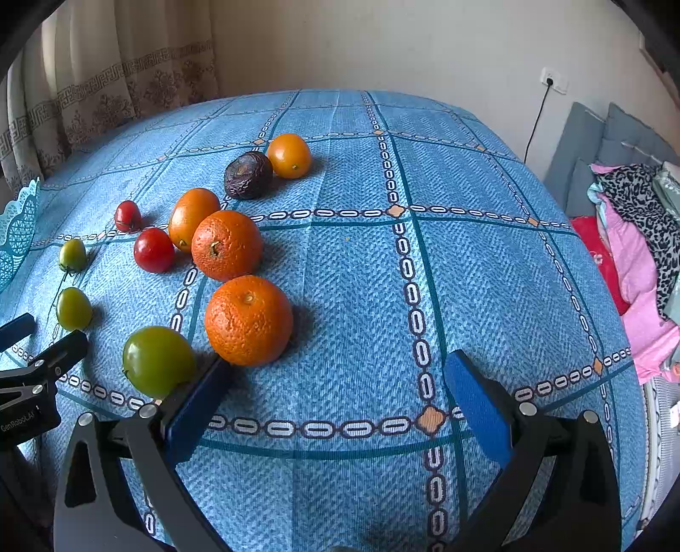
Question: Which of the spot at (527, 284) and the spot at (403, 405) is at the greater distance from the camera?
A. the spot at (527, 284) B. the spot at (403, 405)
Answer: A

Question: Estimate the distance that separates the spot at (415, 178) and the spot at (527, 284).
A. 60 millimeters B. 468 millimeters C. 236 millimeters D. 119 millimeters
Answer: D

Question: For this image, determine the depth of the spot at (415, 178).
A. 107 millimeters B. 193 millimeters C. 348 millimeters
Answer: B

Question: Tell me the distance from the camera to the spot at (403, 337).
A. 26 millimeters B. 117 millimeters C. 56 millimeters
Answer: B

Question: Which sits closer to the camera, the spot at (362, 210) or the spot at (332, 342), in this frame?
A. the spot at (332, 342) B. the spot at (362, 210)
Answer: A

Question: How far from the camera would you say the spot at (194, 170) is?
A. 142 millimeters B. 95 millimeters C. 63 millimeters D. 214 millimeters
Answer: D

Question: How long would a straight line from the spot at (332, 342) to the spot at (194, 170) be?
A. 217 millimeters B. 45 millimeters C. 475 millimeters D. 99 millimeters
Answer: A

